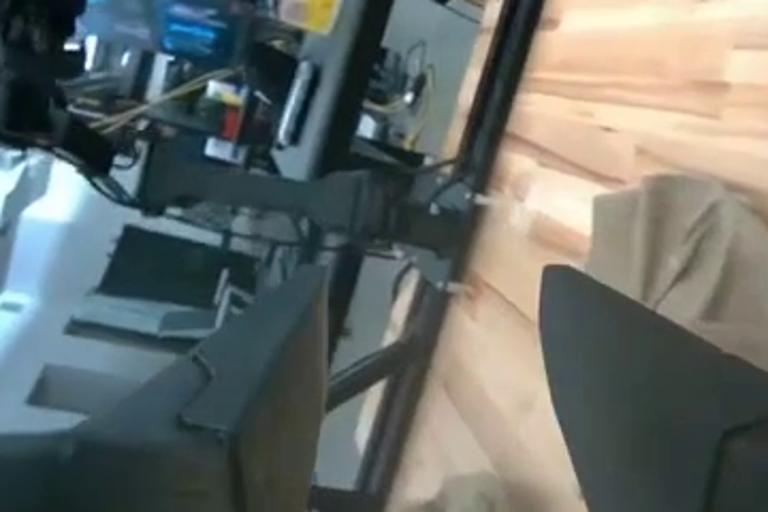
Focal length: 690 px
Prompt: How far ahead along the tool axis is the cloth at [685, 250] from the TCP? No need to be exact.
Response: 31 centimeters

Prompt: How far do I shift left or right to line up with the cloth at [685, 250]? No need to be exact.
Response: right: 20 centimeters

